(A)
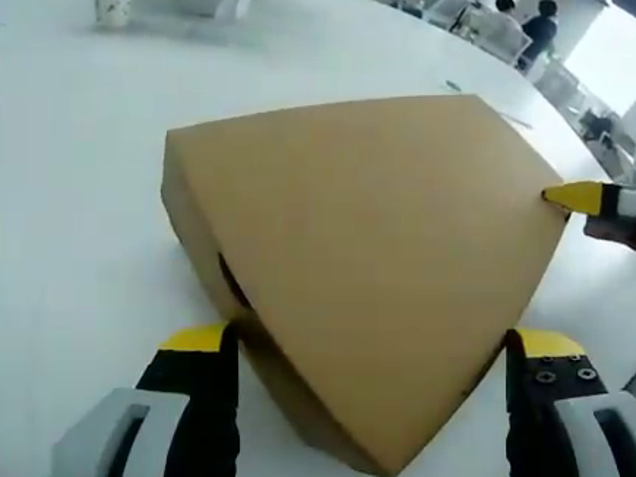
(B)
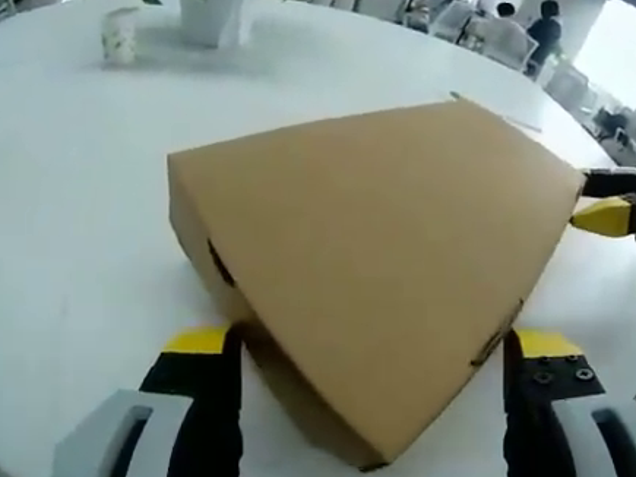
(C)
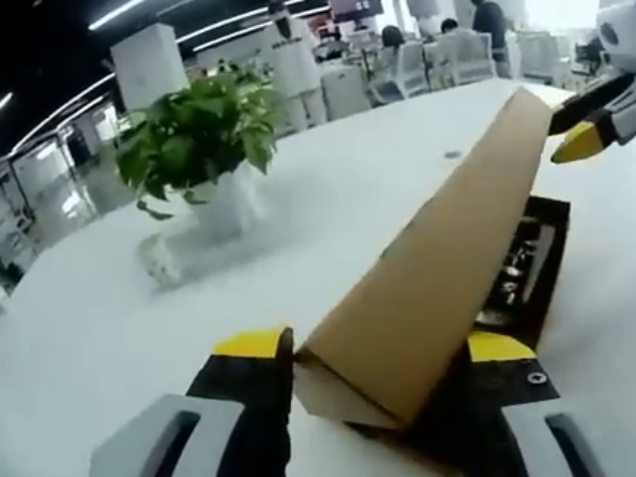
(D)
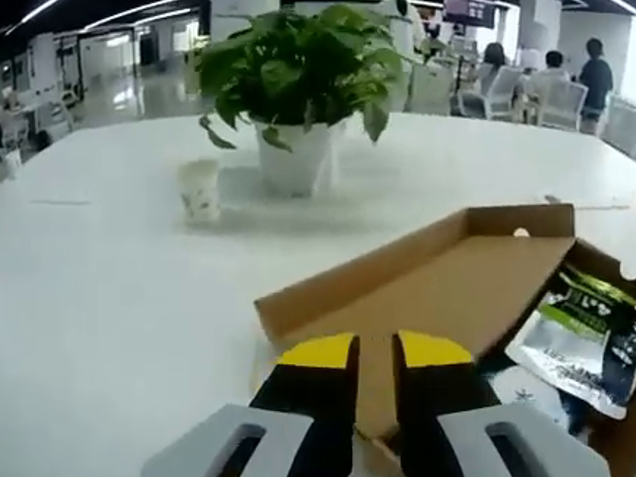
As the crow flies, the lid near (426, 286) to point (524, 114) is 135 inches.
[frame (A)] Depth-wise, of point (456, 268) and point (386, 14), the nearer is point (456, 268).
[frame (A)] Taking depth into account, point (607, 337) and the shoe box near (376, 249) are 15 inches apart.
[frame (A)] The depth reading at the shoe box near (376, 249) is 5 inches.
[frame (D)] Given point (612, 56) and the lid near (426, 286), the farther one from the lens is point (612, 56).
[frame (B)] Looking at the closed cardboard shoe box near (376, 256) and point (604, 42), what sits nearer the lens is the closed cardboard shoe box near (376, 256).
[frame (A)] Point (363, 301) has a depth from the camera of 4 inches.
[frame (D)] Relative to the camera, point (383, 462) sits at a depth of 5 inches.
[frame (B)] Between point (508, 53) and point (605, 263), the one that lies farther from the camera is point (508, 53).
